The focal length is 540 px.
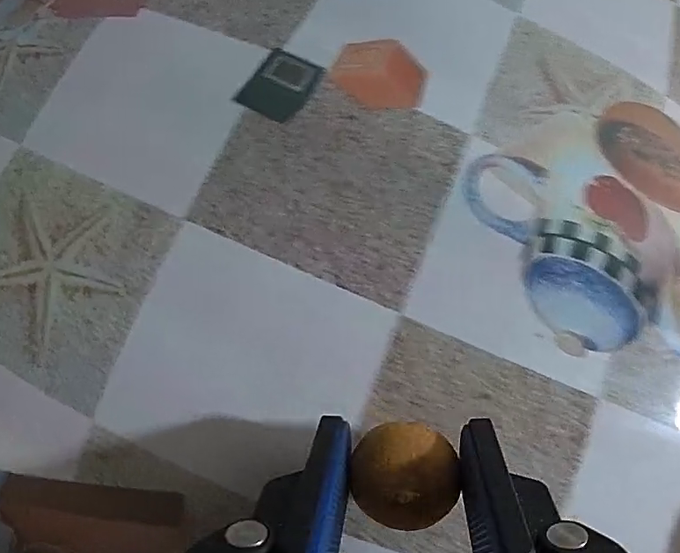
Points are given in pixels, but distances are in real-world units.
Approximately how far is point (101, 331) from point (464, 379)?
0.103 metres

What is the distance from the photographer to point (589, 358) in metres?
0.151

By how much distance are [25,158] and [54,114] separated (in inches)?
0.69

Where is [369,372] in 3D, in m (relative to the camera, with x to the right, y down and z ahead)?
(0.008, 0.026, 0.145)

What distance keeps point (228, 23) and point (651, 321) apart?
0.569 feet

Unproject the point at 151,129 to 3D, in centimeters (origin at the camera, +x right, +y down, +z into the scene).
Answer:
(-5.9, -4.5, 15.7)

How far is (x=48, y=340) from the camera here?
0.139 m

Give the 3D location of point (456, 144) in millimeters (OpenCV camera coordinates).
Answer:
(36, -41, 163)

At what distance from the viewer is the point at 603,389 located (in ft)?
0.489

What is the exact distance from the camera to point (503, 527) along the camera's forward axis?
0.246ft

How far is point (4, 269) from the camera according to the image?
142mm

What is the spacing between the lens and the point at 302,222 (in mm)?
153

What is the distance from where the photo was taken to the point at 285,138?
0.522ft

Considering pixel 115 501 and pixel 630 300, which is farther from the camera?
pixel 630 300

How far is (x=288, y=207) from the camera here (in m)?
0.154

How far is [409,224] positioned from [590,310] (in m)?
0.063

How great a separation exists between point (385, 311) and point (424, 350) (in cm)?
1.5

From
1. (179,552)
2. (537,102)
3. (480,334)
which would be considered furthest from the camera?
(537,102)

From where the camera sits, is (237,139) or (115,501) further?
(237,139)

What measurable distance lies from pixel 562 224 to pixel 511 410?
0.061m

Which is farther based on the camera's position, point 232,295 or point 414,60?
point 414,60

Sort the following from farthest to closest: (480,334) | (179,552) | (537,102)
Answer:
(537,102)
(480,334)
(179,552)

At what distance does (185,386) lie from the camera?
0.458 feet
